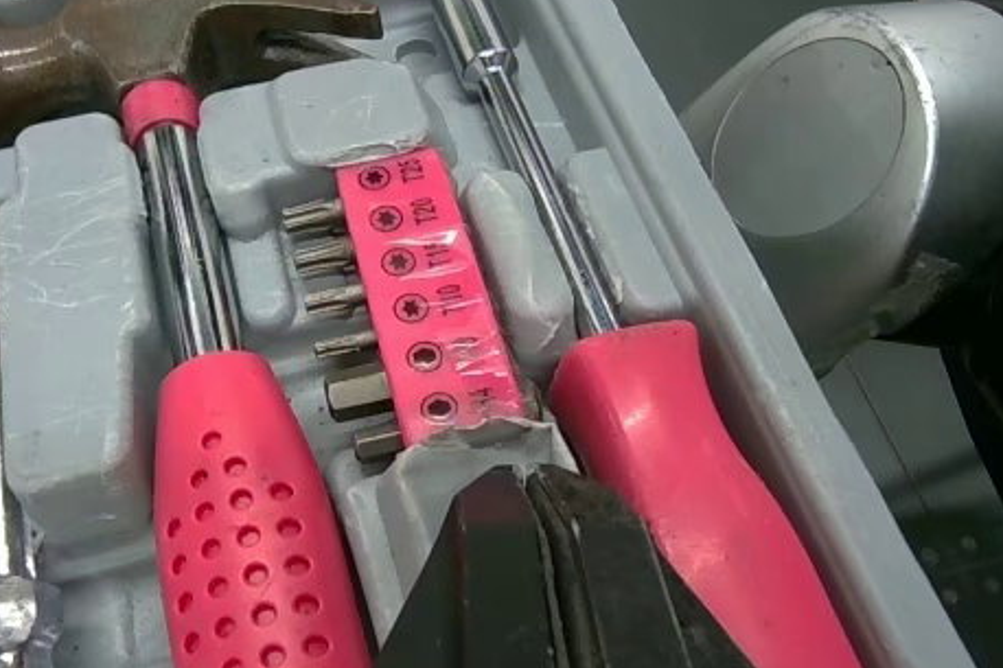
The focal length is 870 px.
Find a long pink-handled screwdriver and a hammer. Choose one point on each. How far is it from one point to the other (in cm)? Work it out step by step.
Long pink-handled screwdriver: pixel (625, 384), depth ~ 10.3 cm
Hammer: pixel (198, 362), depth ~ 10.4 cm
Offset across the image ~ 5.1 cm
Depth offset = 10.4 - 10.3 = 0.1 cm
Total distance = sqrt(offset across the image**2 + depth offset**2) = sqrt(5.1**2 + 0.1**2) = 5.1 cm
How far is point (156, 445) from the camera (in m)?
0.101
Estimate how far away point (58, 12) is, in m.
0.142
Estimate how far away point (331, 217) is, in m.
0.121
